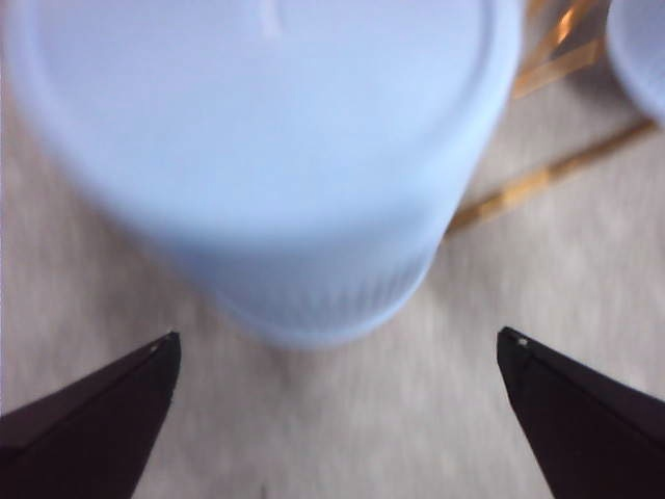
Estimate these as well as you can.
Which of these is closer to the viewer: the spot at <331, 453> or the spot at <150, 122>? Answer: The nearer one is the spot at <150, 122>.
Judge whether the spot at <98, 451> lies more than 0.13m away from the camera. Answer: No
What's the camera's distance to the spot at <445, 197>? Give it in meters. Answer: 0.147m, roughly.
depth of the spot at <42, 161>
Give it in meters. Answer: It's roughly 0.206m from the lens.
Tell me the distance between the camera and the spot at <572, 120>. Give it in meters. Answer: Maybe 0.211m.
